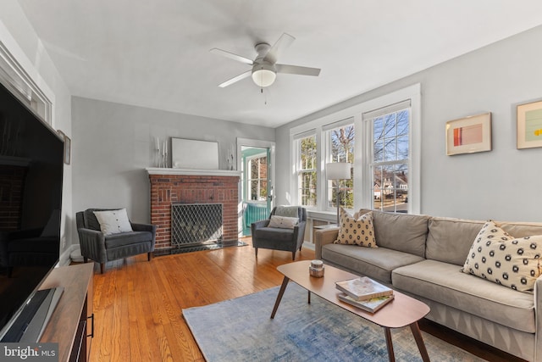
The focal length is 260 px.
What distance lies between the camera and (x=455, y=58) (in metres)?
2.68

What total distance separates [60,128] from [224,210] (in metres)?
2.74

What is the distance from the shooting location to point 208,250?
4.28 m

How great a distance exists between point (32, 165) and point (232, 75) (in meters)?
2.47

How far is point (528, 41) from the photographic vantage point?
2.22m

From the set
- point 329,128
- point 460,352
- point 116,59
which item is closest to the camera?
point 460,352

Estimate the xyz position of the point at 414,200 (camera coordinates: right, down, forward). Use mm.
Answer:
(1718, 233, 3057)

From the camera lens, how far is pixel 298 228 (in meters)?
3.76

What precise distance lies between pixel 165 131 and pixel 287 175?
2.44m

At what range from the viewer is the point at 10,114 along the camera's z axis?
85 centimetres

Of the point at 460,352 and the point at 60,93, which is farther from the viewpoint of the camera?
the point at 60,93

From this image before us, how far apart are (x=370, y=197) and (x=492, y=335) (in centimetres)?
219

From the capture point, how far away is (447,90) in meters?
2.75

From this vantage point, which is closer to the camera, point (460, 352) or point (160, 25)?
point (460, 352)

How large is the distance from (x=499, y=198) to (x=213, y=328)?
2.77 meters

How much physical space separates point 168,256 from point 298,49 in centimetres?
339

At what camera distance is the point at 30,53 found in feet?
7.09

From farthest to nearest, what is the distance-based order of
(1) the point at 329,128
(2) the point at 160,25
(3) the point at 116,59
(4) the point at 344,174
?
(1) the point at 329,128 → (4) the point at 344,174 → (3) the point at 116,59 → (2) the point at 160,25

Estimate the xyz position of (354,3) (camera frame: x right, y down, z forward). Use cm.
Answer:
(61, -130, 188)

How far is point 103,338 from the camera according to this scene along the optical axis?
185cm

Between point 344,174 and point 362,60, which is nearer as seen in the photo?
point 362,60

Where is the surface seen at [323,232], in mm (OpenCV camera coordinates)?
(611, 606, 2998)

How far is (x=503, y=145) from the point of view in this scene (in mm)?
2361
